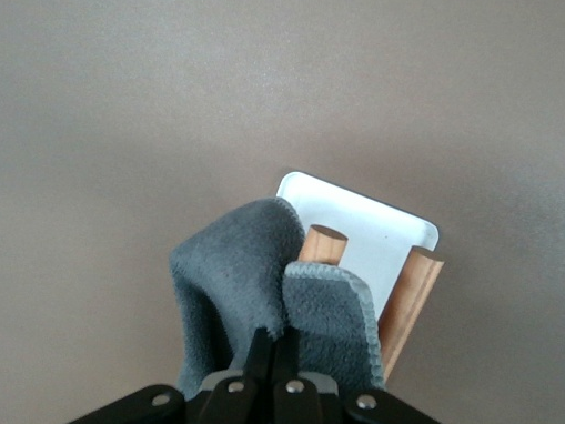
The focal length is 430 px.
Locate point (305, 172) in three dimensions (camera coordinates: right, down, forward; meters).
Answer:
(0.015, -0.025, 0.278)

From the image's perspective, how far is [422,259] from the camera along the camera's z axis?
0.579ft

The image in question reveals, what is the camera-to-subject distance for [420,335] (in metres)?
0.289

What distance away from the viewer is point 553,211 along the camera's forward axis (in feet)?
0.854

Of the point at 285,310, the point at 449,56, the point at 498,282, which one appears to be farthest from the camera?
the point at 498,282

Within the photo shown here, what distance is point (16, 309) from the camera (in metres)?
0.329

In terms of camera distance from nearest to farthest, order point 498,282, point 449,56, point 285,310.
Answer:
point 285,310, point 449,56, point 498,282

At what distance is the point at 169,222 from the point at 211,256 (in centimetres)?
12.7

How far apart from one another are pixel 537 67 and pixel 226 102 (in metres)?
0.190

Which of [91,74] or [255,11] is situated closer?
[255,11]

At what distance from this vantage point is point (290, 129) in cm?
27.4

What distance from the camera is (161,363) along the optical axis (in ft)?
1.053

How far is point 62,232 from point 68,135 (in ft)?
0.225

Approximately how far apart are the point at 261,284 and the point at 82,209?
19.5cm

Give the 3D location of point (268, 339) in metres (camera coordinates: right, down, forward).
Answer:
(-0.005, 0.045, 0.152)

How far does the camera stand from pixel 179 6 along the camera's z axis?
0.270 metres

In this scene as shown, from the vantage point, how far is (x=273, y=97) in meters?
0.272

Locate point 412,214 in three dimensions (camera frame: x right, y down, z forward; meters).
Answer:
(0.083, 0.002, 0.271)

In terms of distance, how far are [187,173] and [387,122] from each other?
13.5 cm

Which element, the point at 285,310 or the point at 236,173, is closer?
the point at 285,310

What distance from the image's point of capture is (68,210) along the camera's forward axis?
307mm

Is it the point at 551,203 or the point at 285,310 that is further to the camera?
the point at 551,203

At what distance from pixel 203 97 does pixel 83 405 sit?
25.2 centimetres
